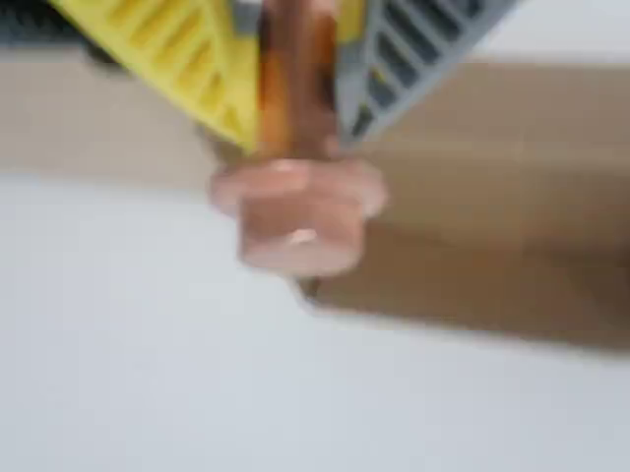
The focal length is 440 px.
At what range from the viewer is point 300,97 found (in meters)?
0.13

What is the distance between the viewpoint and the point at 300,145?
12.8cm

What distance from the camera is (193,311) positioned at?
0.35m

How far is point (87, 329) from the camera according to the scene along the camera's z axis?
34.7cm

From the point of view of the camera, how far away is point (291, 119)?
0.421 feet

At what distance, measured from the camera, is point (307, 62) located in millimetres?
129

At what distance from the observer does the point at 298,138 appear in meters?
0.13

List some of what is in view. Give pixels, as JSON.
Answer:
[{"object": "bolt", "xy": [296, 210]}]

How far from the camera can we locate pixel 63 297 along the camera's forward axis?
34.7 centimetres
